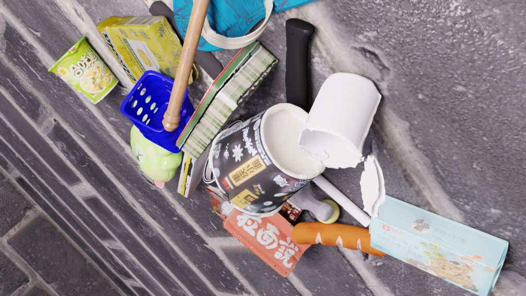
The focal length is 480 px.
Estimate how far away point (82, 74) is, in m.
0.908
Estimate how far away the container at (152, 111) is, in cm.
78.0
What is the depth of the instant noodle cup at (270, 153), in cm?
63.8
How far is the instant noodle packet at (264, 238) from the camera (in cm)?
92.8
